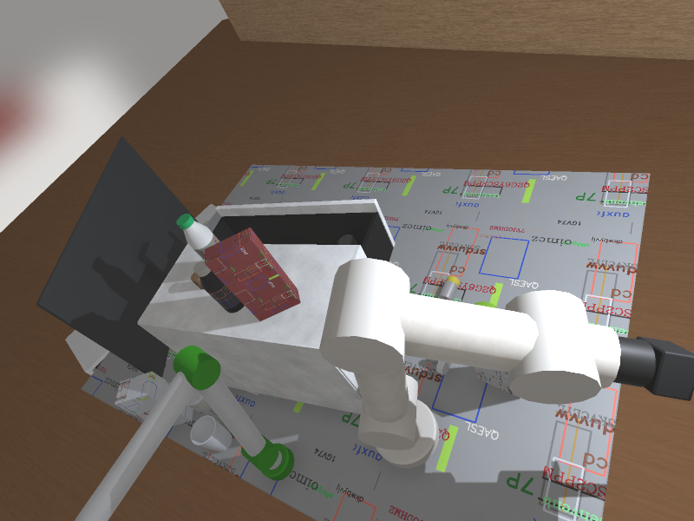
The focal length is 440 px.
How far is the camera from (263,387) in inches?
41.41

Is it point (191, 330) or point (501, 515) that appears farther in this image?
point (191, 330)

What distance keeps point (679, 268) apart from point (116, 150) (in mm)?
1983

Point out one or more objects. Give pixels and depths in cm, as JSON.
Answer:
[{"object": "battery", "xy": [449, 288], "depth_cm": 106.1}, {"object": "cup", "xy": [206, 430], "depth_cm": 104.1}, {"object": "monitor", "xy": [119, 260], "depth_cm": 111.4}, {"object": "box", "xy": [252, 274], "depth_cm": 73.1}]

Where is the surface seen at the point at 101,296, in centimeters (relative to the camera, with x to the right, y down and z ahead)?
(-57.4, 8.4, 102.6)

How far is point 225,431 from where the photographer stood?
40.56 inches

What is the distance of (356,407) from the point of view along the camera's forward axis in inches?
37.24

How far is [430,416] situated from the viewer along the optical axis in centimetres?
88.5

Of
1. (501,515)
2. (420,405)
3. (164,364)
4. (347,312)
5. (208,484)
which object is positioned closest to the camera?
(347,312)

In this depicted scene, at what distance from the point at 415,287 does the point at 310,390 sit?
0.383 meters

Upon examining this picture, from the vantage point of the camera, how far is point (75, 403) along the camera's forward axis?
238.4 cm

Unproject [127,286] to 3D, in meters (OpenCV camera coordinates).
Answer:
(-0.558, 0.067, 1.113)

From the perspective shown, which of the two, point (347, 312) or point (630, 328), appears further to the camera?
point (630, 328)

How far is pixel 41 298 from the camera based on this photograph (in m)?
0.878

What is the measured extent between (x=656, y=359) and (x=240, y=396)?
0.907 metres

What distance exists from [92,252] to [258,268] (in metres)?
0.554

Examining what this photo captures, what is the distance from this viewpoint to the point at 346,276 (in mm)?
550

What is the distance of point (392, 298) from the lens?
1.735 feet
